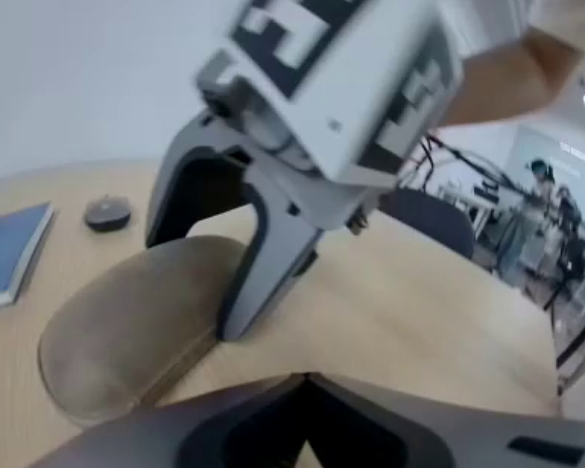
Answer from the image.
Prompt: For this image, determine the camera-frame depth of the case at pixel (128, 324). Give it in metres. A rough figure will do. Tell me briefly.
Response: It's 0.10 meters away.

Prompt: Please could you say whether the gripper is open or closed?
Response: The gripper is open, with its jaws spread apart around one end of the brown case.

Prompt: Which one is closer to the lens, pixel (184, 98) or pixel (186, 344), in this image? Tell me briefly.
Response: It looks like pixel (186, 344) is nearer.

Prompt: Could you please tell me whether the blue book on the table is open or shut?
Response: It is shut.

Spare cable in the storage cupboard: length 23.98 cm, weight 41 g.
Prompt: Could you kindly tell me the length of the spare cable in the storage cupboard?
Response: The spare cable is 23.98 cm long.

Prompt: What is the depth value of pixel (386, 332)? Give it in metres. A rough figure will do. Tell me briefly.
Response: The depth is 0.18 meters.

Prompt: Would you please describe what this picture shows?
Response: A grey gripper with black-and-white markers reaches around a brown, rounded case on a light wooden table, with a dark computer mouse and a blue book nearby and a blurry room in the background.

